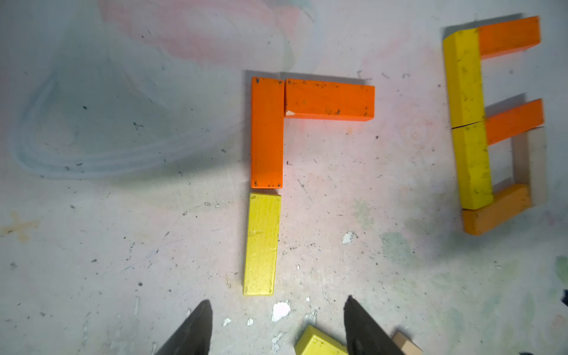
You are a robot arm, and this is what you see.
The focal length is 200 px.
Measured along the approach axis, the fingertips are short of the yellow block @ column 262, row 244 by 8 cm.
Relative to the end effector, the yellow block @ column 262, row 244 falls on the left.
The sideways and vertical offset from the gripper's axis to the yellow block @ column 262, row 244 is 1 cm to the left and 4 cm down.
